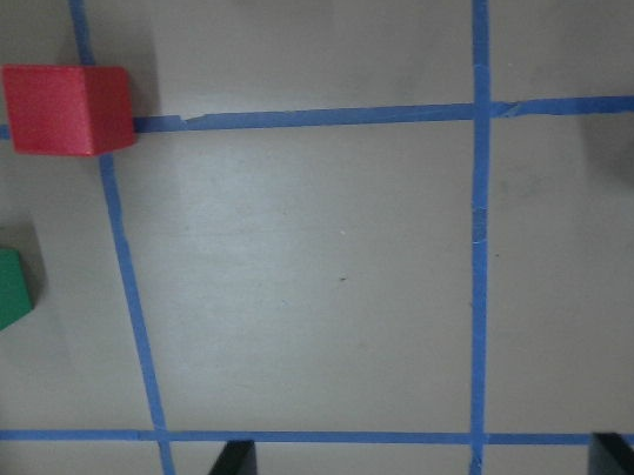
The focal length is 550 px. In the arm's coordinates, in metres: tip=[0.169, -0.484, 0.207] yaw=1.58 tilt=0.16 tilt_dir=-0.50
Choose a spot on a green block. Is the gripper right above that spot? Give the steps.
Green block: at (14, 295)
Going straight down, the gripper lands at: (422, 257)
Gap right in the image ~ -0.284 m
Gap up in the image ~ -0.022 m
Image right, in the arm's axes = (cos(yaw), sin(yaw)) = (cos(1.58), sin(1.58)) = (-0.009, 1.000)
Image up, in the arm's axes = (-sin(yaw), cos(yaw)) = (-1.000, -0.009)
Move = gap right * image right + gap up * image up = -0.284 * (-0.009, 1.000) + (-0.022) * (-1.000, -0.009) = (0.025, -0.284) m
Target = tip + move = (0.169, -0.484) + (0.025, -0.284) = (0.194, -0.768) m
Length of the move = sqrt(0.025**2 + (-0.284)**2) = 0.285 m
Lined up (within 0.02 m)? 0.285 >= 0.02, so no
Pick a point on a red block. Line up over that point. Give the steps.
Red block: at (66, 109)
Going straight down, the gripper lands at: (422, 257)
Gap right in the image ~ -0.196 m
Gap up in the image ~ 0.101 m
Image right, in the arm's axes = (cos(yaw), sin(yaw)) = (cos(1.58), sin(1.58)) = (-0.009, 1.000)
Image up, in the arm's axes = (-sin(yaw), cos(yaw)) = (-1.000, -0.009)
Move = gap right * image right + gap up * image up = -0.196 * (-0.009, 1.000) + 0.101 * (-1.000, -0.009) = (-0.099, -0.197) m
Target = tip + move = (0.169, -0.484) + (-0.099, -0.197) = (0.070, -0.681) m
Length of the move = sqrt((-0.099)**2 + (-0.197)**2) = 0.220 m
Lined up already (within 0.02 m)? 0.220 >= 0.02, so no
